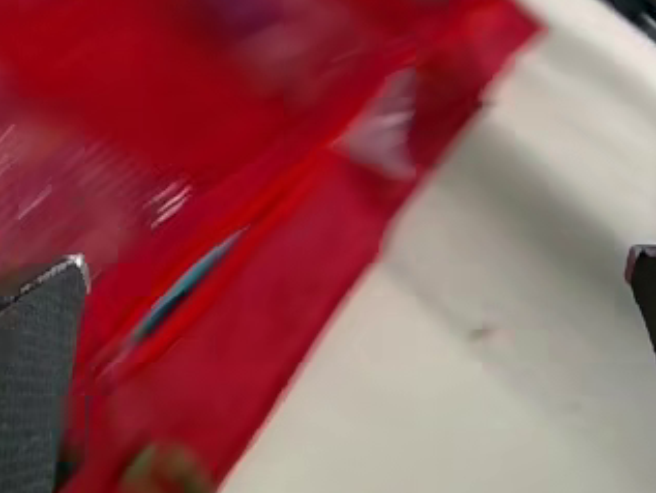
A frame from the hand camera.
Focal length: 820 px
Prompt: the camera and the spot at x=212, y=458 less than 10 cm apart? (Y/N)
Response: N

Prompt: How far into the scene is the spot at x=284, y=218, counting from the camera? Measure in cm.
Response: 25.2

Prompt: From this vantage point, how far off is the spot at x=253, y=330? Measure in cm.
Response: 22.0

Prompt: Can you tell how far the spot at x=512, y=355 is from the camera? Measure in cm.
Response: 28.9

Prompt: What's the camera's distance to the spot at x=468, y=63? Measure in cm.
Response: 38.9

